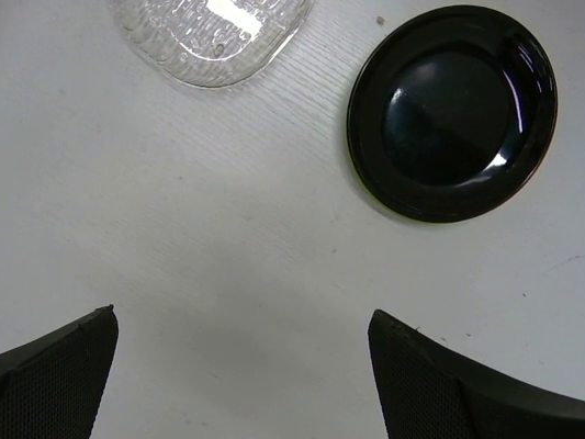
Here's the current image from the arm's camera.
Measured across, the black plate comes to 5.8 in.
